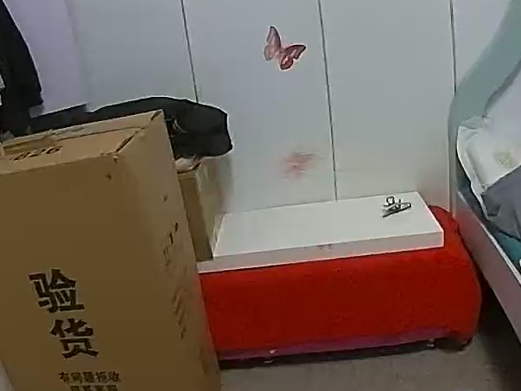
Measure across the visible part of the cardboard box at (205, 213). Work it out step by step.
Physical size ≈ 27.4 cm
Edges: (197, 158), (212, 259)
Size in pixels = √((212 − 197)² + (259 − 158)²) = 102 px
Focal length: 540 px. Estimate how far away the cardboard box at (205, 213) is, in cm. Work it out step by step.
Depth = focal length × physical size ÷ size in pixels = 540 × 27.4 ÷ 102 = 145.1 cm
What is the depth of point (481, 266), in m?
1.36
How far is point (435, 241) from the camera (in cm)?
134.6
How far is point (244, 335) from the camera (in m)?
1.48
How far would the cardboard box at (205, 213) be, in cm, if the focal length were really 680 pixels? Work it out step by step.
Depth = focal length × physical size ÷ size in pixels = 680 × 27.4 ÷ 102 = 182.7 cm
